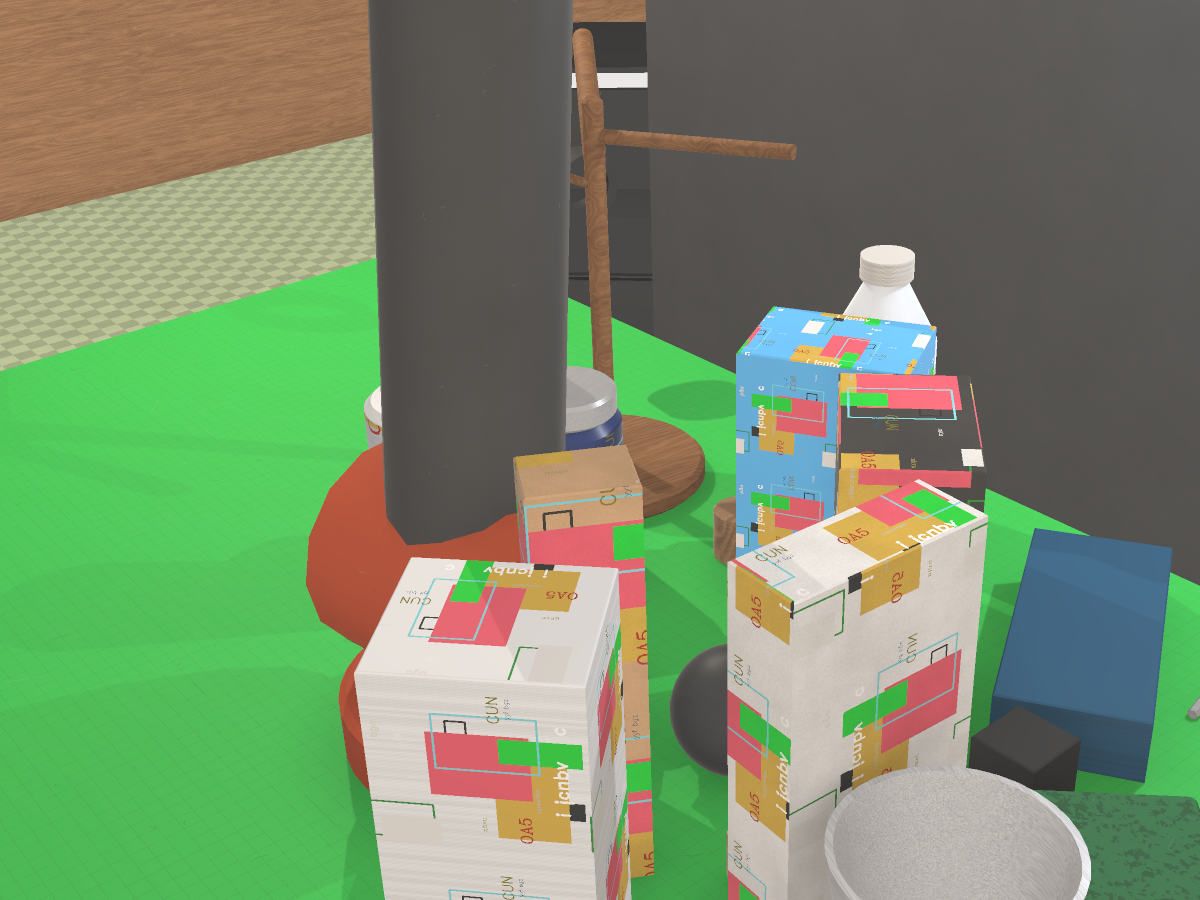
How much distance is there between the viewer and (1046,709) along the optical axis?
0.733m

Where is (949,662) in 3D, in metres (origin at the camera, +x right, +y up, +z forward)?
(0.133, -0.081, 0.606)

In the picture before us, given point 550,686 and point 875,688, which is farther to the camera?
point 875,688

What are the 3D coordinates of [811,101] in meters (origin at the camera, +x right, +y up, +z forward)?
(0.179, 0.295, 1.344)

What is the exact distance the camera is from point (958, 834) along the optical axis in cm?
60.3

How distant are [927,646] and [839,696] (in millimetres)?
44

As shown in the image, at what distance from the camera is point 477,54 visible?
605 mm

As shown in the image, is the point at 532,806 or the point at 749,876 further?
the point at 749,876

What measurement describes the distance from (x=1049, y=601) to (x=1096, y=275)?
1.452 ft

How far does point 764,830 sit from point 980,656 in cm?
26.6

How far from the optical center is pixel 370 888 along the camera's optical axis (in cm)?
69.3

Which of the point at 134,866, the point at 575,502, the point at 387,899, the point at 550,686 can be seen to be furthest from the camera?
the point at 134,866

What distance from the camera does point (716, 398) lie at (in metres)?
1.102

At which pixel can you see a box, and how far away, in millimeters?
(1089, 645), 771 millimeters

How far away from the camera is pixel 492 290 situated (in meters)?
0.645

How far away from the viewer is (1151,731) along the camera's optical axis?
719mm

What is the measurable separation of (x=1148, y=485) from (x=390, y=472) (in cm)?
71.0

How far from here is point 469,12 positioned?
1.964 feet
